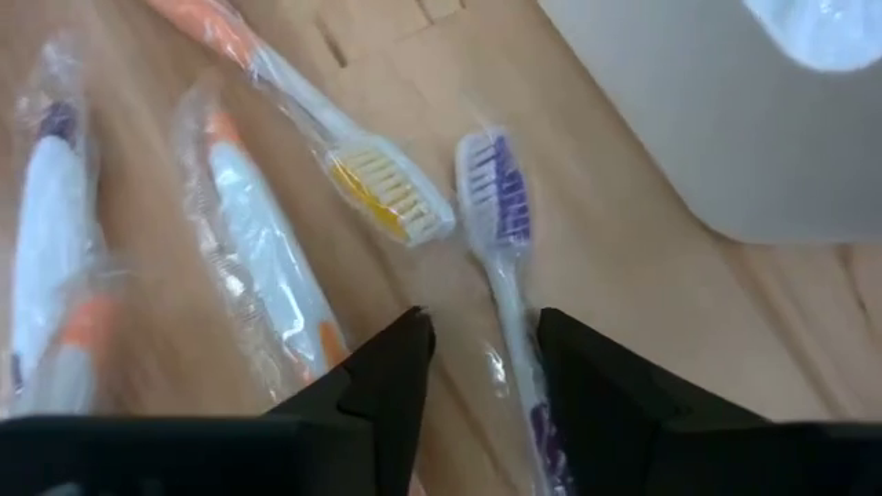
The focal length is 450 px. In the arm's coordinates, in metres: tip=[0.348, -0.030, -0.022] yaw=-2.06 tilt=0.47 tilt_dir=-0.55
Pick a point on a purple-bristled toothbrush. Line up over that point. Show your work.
Purple-bristled toothbrush: pixel (491, 186)
Going straight down, the gripper lands at: (484, 326)
Offset right in the image ≈ 0.000 m
Offset up in the image ≈ 0.030 m
Image right, in the arm's axes = (cos(yaw), sin(yaw)) = (cos(-2.06), sin(-2.06)) = (-0.470, -0.883)
Image up, in the arm's axes = (-sin(yaw), cos(yaw)) = (0.883, -0.470)
Move = offset right · image right + offset up · image up = 0.000 · (-0.470, -0.883) + 0.030 · (0.883, -0.470) = (0.026, -0.014) m
Goal = tip + move = (0.348, -0.030) + (0.026, -0.014) = (0.374, -0.044) m
Distance to move = √(0.026² + (-0.014)²) = 0.030 m
Lined up before moving (within 0.02 m)? 0.030 ≥ 0.02, so no
